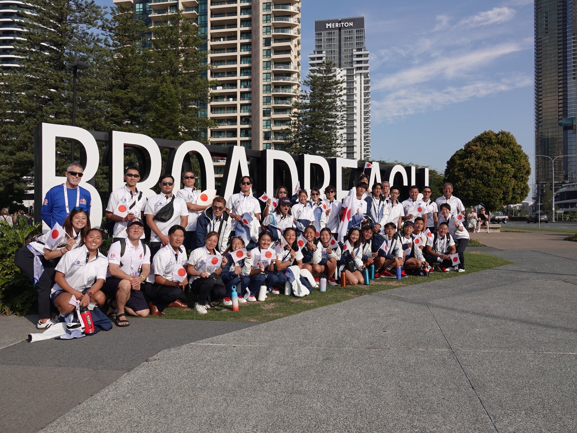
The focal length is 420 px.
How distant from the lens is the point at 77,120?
28.9 metres

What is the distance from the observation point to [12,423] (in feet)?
9.13

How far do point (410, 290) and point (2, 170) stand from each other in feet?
105

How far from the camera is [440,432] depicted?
8.62 feet

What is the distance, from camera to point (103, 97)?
1214 inches

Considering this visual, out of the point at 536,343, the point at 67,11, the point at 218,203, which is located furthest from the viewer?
the point at 67,11

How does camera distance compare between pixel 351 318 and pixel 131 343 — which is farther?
pixel 351 318

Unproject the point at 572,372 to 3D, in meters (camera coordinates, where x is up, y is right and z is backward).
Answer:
(-1.32, 2.41, -3.58)

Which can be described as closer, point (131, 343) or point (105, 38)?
point (131, 343)

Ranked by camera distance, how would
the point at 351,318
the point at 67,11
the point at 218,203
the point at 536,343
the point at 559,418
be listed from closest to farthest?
1. the point at 559,418
2. the point at 536,343
3. the point at 351,318
4. the point at 218,203
5. the point at 67,11

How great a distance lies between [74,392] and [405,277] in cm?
697

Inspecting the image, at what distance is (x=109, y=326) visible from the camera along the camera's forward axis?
4.98 metres

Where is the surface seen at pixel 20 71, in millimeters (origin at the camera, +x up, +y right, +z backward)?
(10615, -19622, -30812)

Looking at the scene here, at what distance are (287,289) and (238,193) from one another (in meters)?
2.01

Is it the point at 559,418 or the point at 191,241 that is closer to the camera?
the point at 559,418

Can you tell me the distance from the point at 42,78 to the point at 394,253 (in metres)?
29.9

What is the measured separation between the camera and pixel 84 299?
4.82 meters

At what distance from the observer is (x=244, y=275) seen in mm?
6645

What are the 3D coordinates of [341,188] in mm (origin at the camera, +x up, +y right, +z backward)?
(832, 1593, -12641)

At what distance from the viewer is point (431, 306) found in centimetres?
616

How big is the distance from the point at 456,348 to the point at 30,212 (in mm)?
40600

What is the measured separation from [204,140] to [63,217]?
3932cm

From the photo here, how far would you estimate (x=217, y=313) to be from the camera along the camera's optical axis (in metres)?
5.88
